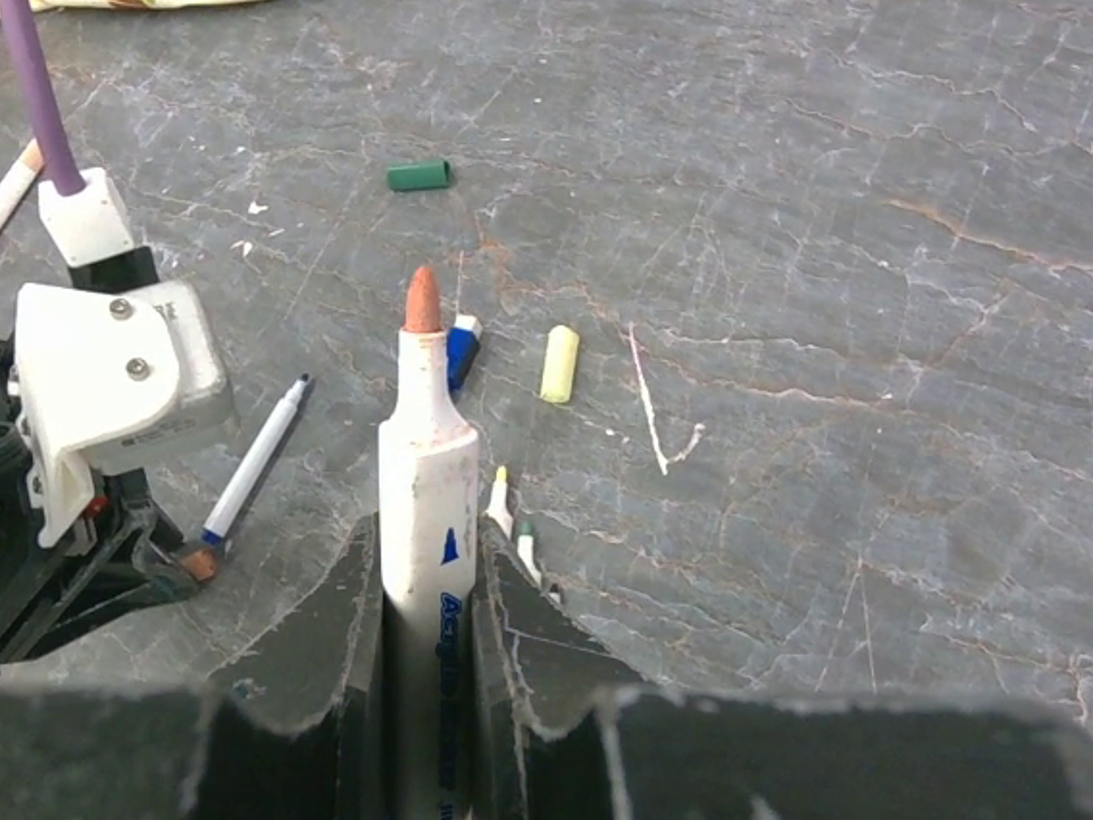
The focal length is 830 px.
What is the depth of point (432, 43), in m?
0.45
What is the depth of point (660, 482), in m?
0.32
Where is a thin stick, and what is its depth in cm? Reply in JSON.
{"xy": [649, 387], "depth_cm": 33.8}
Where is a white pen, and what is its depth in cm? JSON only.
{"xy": [430, 466], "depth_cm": 10.3}
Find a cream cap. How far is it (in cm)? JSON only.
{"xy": [560, 360], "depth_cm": 34.5}
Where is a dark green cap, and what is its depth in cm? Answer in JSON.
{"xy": [416, 174], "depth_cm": 40.4}
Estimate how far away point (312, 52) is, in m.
0.47
